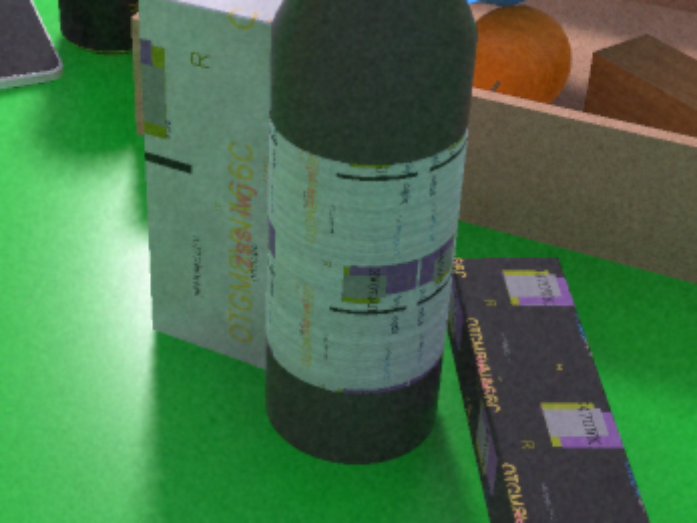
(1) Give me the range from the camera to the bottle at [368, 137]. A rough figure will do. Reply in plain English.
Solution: The depth is 20 inches.
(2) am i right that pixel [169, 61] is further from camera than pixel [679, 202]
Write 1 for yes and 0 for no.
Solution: 0
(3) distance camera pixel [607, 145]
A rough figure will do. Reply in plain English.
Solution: That's 27 inches.
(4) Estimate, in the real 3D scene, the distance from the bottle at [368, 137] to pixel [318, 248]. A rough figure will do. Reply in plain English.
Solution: It's about 2 inches.
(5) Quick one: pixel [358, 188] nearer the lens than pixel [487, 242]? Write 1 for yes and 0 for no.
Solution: 1
